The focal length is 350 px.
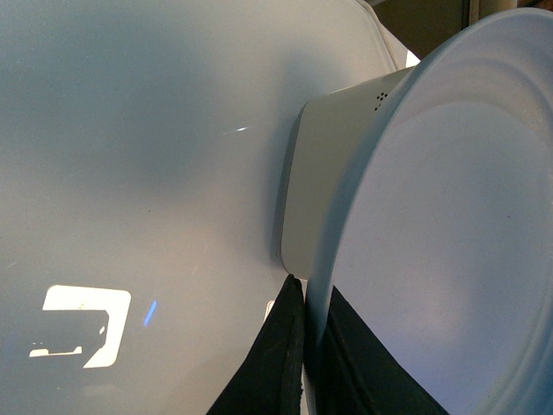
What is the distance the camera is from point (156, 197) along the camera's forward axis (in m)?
0.369

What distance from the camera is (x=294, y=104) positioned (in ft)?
1.598

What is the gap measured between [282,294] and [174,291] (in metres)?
0.320

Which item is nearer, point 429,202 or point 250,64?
point 429,202

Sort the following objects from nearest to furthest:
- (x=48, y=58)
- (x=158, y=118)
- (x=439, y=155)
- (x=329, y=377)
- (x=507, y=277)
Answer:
1. (x=329, y=377)
2. (x=439, y=155)
3. (x=507, y=277)
4. (x=48, y=58)
5. (x=158, y=118)

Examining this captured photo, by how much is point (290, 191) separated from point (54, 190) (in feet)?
0.836

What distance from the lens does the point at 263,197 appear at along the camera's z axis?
0.451 m

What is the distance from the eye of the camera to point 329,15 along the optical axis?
535mm

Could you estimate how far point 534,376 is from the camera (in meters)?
0.184

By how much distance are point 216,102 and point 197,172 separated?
8.9 cm

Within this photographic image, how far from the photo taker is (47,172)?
0.308 meters

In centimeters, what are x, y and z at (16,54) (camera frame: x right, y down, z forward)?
(-22.1, -13.0, 29.5)

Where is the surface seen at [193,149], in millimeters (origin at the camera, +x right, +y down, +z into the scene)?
(-93, -65, 396)

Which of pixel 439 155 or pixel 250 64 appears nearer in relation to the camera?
pixel 439 155

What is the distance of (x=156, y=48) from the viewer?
37.2cm

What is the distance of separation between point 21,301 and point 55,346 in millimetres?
51

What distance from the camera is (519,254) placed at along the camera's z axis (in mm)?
176

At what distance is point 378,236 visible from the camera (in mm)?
125

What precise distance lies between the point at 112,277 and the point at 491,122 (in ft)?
1.091

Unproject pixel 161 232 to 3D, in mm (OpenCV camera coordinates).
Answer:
(-122, 27, 371)

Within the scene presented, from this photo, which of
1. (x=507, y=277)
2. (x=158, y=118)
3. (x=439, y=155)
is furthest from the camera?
(x=158, y=118)

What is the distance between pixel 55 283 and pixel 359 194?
0.321 metres
